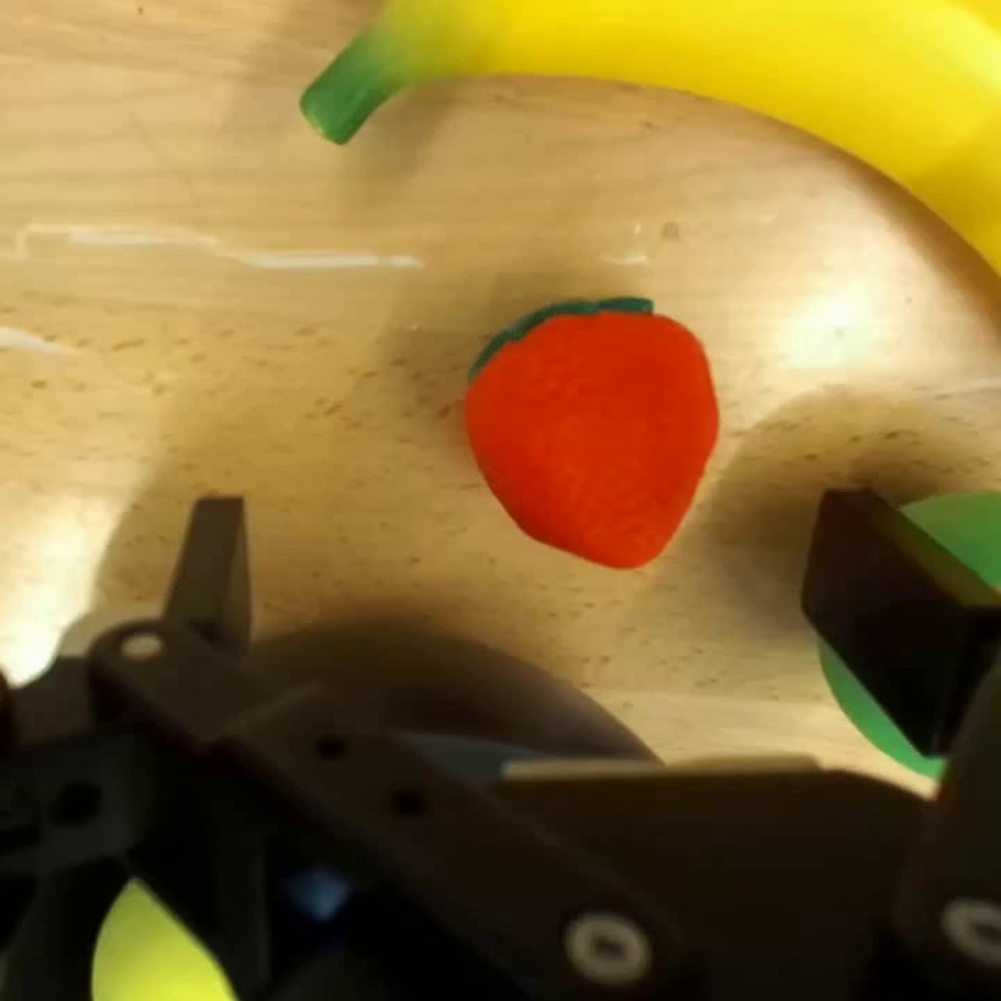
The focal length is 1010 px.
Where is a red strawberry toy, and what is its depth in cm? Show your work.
Location: (591, 405)
Opposite edges: (473, 372), (704, 466)
Apparent size = √((704 − 473)² + (466 − 372)²) = 249 px
True size ≈ 4.4 cm
Distance from the camera = focal length × true size ÷ apparent size = 1010 × 4.4 ÷ 249 = 17.8 cm
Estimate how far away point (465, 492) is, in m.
0.222
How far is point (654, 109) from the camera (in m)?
0.185
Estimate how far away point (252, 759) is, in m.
0.091
